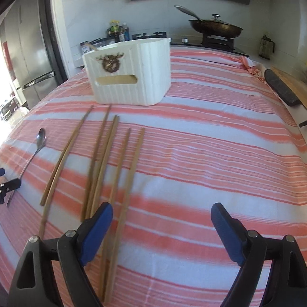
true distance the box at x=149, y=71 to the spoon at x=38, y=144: 265 millimetres
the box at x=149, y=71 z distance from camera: 218 millimetres
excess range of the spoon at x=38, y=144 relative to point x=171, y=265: 136 millimetres
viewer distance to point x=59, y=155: 210 millimetres
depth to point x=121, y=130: 226 millimetres
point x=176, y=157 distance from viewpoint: 183 millimetres
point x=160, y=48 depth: 208 millimetres
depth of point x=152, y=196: 151 millimetres
